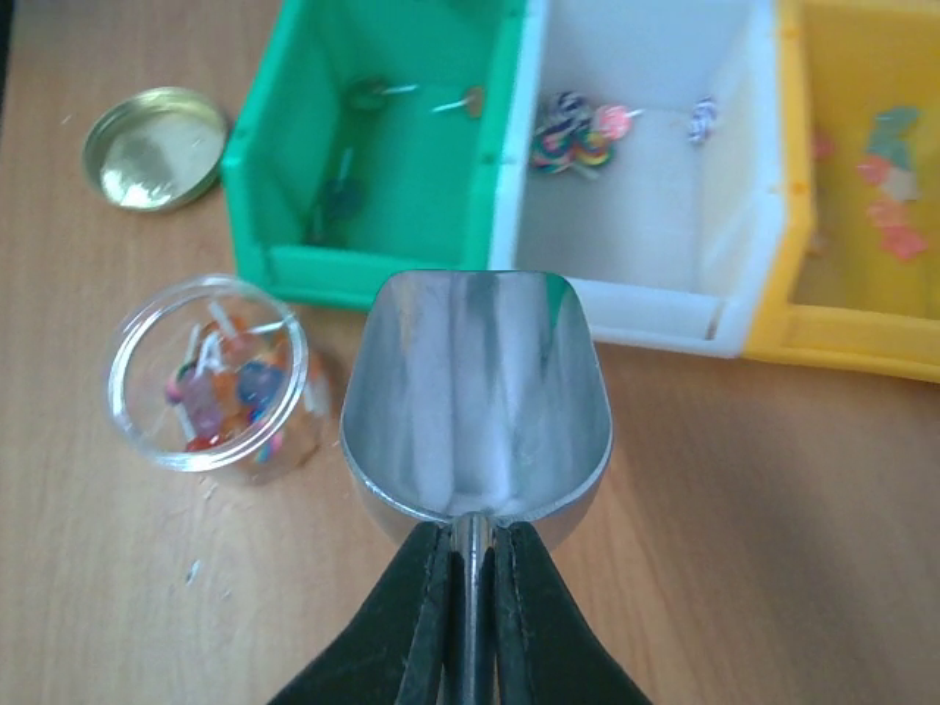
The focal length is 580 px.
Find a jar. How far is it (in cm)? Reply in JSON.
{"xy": [216, 389], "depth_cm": 27.1}
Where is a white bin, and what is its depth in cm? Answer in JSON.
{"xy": [664, 243], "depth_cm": 32.2}
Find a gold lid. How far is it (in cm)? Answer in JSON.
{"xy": [152, 154], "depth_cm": 35.0}
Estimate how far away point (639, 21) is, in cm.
30.2
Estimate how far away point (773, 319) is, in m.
0.255
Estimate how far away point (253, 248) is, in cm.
27.1
